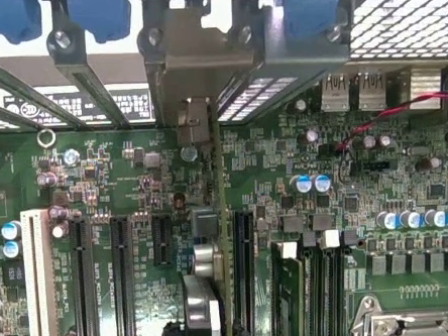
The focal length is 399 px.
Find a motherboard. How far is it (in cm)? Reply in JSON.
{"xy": [388, 173], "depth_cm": 20.4}
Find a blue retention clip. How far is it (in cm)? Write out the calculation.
Pixel: (96, 2)
Edges: (68, 7), (130, 7)
Apparent size = 130 − 68 = 62 px
Physical size ≈ 1.2 cm
Distance from the camera = focal length × physical size ÷ apparent size = 399 × 1.2 ÷ 62 = 7.7 cm
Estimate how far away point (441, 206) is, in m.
0.207
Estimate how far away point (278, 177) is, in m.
0.202
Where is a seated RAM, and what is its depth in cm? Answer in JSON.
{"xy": [293, 305], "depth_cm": 18.2}
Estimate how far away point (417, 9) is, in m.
0.113
